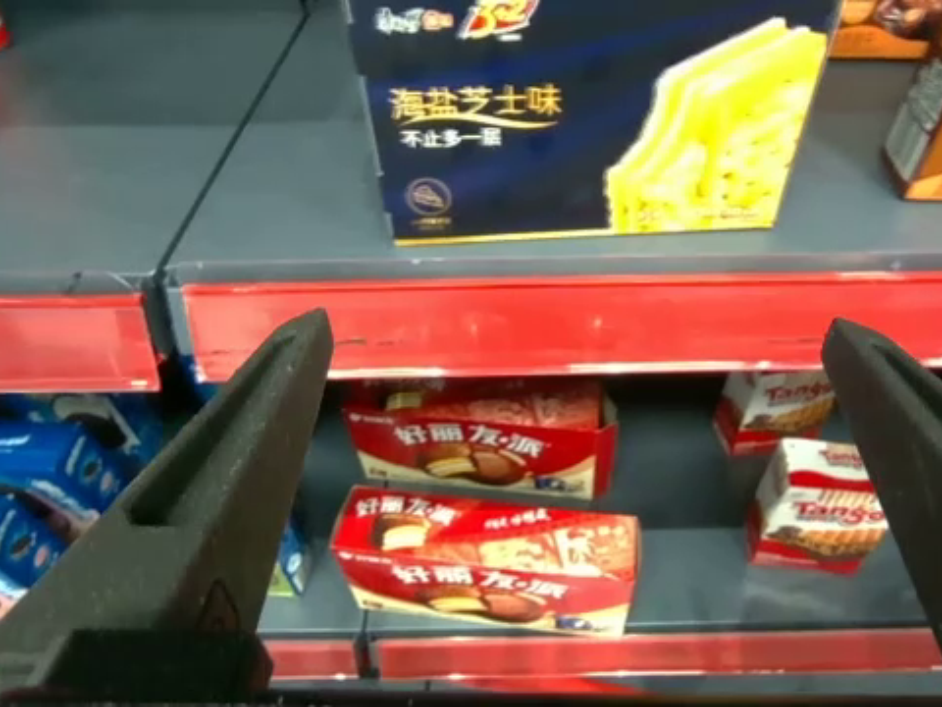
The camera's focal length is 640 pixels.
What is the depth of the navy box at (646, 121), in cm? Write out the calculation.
True size ~ 16.1 cm
Edges: (369, 121), (805, 121)
Apparent size = 805 - 369 = 436 px
Depth = focal length * true size / apparent size = 640 * 16.1 / 436 = 23.6 cm
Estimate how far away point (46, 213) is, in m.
0.29
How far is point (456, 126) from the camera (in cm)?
23.3
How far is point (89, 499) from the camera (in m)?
0.58
